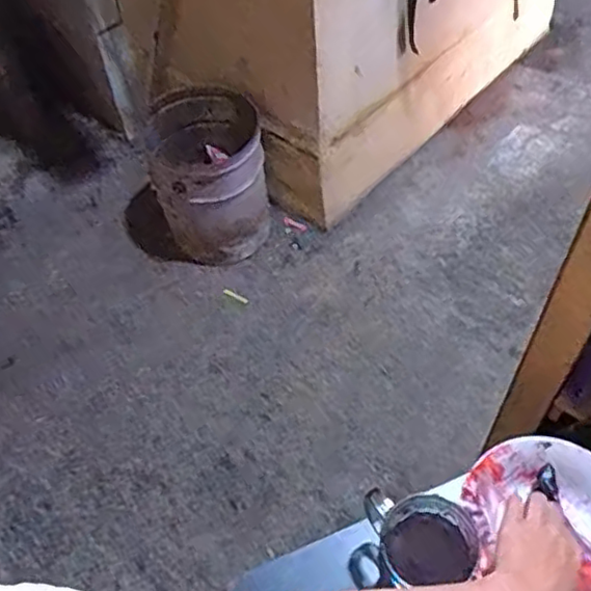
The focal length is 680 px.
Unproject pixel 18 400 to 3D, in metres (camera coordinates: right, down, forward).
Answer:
(-0.600, 0.227, 1.500)

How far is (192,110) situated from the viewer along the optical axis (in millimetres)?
1567

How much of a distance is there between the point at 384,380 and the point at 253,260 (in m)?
0.452

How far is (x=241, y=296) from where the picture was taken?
63.82 inches

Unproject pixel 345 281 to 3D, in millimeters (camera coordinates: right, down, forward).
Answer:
(123, -34, 1678)

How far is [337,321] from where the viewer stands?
161.4 centimetres

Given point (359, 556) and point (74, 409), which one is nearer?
point (359, 556)

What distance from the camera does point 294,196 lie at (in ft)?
5.488

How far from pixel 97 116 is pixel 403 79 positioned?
0.905 m

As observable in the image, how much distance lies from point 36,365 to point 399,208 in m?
0.964

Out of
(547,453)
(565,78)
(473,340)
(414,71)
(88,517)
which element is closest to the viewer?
(547,453)

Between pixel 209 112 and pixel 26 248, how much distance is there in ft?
1.856

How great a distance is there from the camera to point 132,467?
142.8 cm

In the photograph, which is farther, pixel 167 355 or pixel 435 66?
pixel 435 66

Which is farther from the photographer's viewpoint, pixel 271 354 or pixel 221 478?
pixel 271 354

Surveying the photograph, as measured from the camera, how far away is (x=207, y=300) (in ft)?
5.338

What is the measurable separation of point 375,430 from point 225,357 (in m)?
0.374

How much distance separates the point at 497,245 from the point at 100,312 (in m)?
0.979

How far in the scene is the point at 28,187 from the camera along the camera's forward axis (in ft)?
5.759

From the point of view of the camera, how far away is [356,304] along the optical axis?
1.635 m

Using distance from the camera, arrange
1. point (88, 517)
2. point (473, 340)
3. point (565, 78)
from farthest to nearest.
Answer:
point (565, 78) → point (473, 340) → point (88, 517)

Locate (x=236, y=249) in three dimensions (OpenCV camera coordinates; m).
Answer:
(-0.144, -0.112, 1.664)

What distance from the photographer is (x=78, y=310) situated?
159.8 cm
